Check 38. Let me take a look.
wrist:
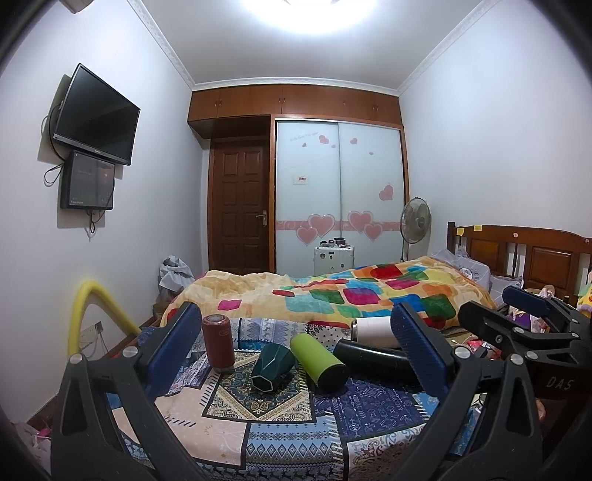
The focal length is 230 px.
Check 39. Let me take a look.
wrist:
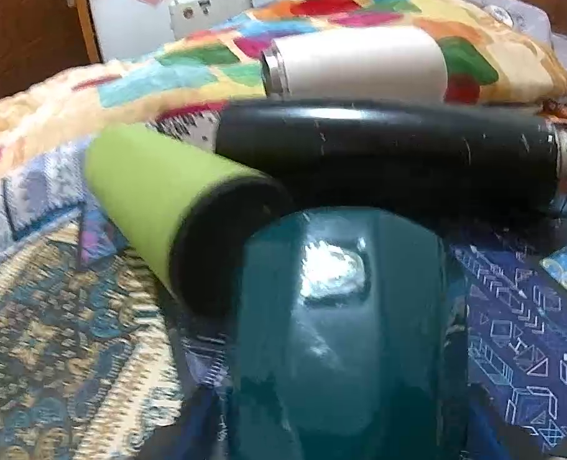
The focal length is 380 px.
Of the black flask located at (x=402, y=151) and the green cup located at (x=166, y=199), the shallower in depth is the green cup.
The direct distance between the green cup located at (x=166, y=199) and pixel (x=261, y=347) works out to 0.09 m.
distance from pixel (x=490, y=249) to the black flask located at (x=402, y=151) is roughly 0.07 m
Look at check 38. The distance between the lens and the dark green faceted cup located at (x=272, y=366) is 0.36 m.
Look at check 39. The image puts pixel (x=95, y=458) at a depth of 0.12 m.
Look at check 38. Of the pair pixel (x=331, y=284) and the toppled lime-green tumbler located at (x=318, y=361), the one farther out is pixel (x=331, y=284).
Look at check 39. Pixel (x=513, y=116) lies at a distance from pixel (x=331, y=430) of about 0.19 m.
